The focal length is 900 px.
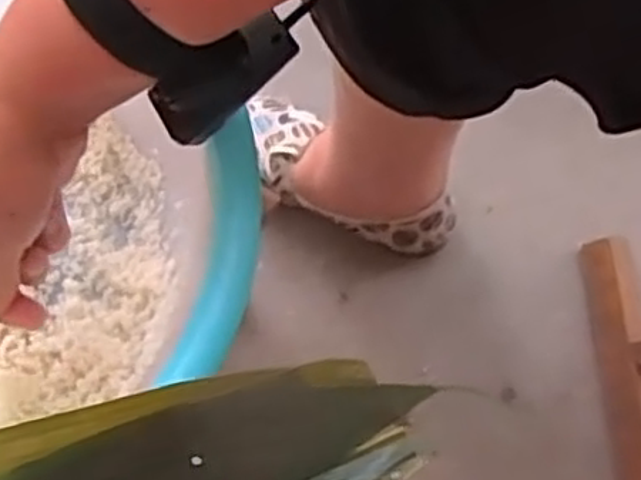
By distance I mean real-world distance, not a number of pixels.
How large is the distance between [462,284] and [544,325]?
0.078 meters

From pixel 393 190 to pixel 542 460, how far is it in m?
0.255

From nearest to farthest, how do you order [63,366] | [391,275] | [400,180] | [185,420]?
[185,420] → [63,366] → [400,180] → [391,275]

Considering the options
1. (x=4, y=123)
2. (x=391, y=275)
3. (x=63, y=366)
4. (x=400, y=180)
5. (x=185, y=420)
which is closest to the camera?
(x=185, y=420)

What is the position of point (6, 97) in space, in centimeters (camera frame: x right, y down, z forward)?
(-12.6, -5.8, 34.9)

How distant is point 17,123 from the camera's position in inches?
14.01

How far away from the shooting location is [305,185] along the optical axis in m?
0.736

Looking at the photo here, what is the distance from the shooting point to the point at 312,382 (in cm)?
30.1

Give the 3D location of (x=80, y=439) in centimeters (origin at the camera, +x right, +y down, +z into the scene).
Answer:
(-8.2, 6.9, 29.8)

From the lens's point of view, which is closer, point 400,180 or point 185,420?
point 185,420

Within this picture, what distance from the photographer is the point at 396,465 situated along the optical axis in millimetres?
298

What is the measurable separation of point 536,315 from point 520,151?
5.69 inches

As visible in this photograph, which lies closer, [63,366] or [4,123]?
[4,123]

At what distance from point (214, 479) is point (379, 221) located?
1.519ft

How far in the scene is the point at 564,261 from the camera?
83.2cm

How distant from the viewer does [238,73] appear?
1.314ft

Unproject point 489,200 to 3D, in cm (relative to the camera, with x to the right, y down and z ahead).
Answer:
(14.4, -3.4, 82.8)

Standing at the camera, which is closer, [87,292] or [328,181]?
[87,292]

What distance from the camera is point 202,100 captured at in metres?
0.398

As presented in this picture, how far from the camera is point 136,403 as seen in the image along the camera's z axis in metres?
0.296

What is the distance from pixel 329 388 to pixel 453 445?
1.586ft

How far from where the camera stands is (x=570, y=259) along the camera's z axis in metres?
0.832

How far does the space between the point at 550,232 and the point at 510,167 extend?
2.66 inches
